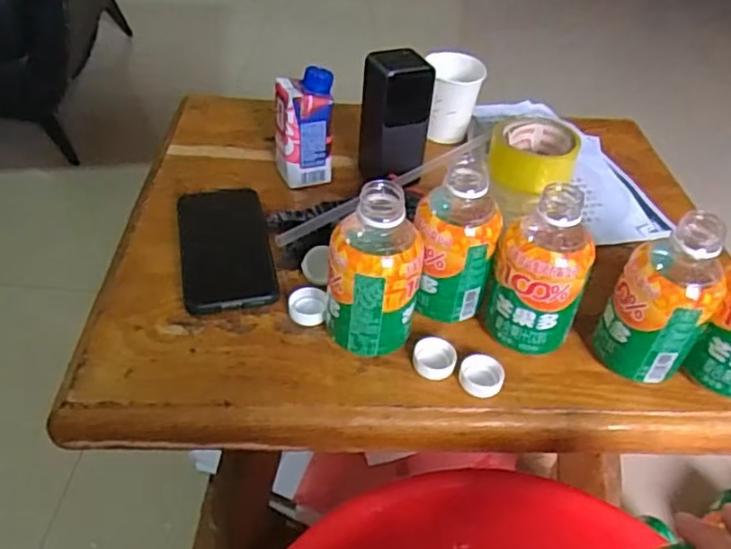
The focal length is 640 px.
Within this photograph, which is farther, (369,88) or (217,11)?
(217,11)

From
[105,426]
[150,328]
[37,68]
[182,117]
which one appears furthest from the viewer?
[37,68]

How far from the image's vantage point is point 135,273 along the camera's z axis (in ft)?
1.789

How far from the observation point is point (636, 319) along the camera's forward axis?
1.500 feet

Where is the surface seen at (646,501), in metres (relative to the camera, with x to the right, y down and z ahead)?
(0.428, 0.345, 0.972)

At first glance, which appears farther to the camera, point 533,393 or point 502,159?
point 502,159

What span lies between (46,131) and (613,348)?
1382mm

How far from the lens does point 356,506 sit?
0.489 m

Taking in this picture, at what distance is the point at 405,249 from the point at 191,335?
18.5 cm

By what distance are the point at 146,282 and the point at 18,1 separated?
3.541ft

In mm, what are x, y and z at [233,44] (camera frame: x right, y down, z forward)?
(-451, -785, 2211)

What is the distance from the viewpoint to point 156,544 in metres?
0.851

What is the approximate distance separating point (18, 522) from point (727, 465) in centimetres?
106.8

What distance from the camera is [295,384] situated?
47.3cm

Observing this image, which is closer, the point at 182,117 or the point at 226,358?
the point at 226,358

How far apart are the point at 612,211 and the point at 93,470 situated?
2.477 ft

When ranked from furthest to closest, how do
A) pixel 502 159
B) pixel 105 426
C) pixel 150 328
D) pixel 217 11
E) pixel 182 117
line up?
pixel 217 11 → pixel 182 117 → pixel 502 159 → pixel 150 328 → pixel 105 426

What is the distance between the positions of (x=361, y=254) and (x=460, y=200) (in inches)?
3.66

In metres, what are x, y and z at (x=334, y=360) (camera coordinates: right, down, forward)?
(-0.023, 0.066, 0.493)

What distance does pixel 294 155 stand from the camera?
631mm

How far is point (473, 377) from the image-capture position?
481mm

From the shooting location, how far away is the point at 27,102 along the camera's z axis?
1.422 m

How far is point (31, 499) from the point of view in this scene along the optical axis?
0.898m
